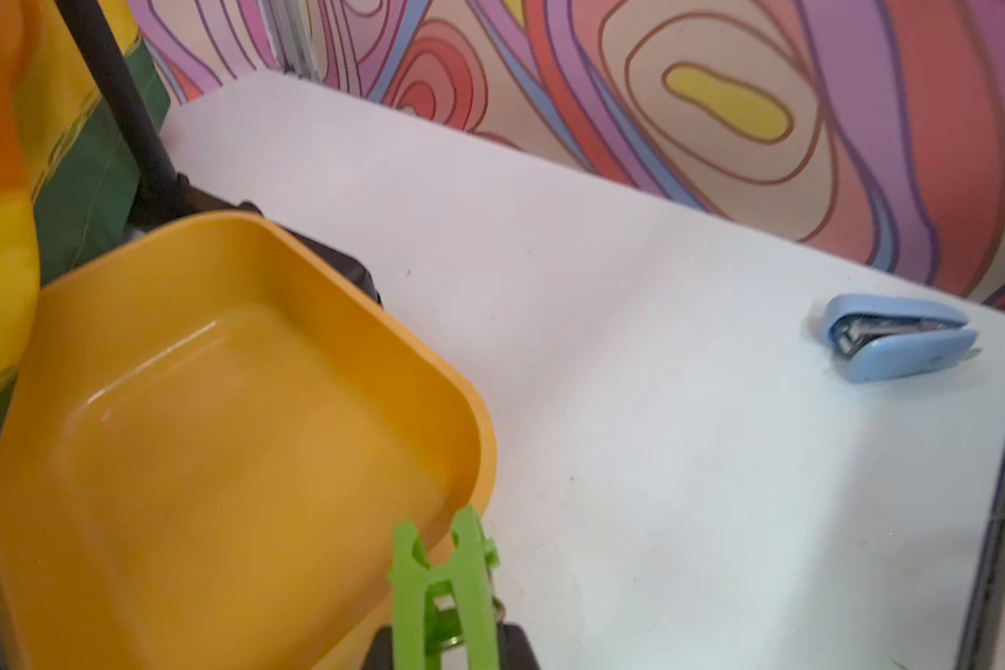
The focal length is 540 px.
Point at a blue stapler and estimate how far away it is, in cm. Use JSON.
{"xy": [888, 336], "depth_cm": 25.6}
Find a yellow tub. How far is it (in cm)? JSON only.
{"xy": [234, 427], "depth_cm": 28.3}
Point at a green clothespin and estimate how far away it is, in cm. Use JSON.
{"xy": [426, 629], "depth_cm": 7.6}
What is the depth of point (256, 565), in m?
0.233
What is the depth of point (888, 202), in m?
0.345
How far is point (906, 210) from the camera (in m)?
0.342
